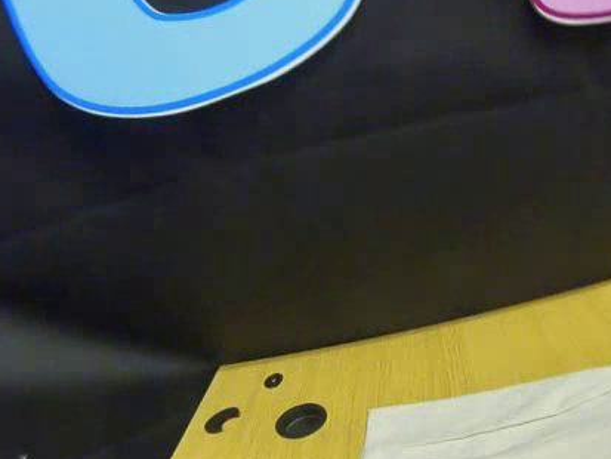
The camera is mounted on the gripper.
**Question:** I'd like the distance from the camera to the spot at (537,24). (Unit: inches) Answer in JSON.
**Answer:** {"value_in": 12.3}

**Question:** Please report the distance between the lens and the spot at (164,436). (Unit: inches) Answer in JSON.
**Answer:** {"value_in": 22.7}

**Question:** Distance of the spot at (437,34) from the lens, in inches? Answer in JSON.
**Answer:** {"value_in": 12.9}

**Question:** Tell me which of the spot at (67,17) and the spot at (571,299) is more distant from the lens. Answer in JSON.
**Answer:** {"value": "spot at (571,299)"}

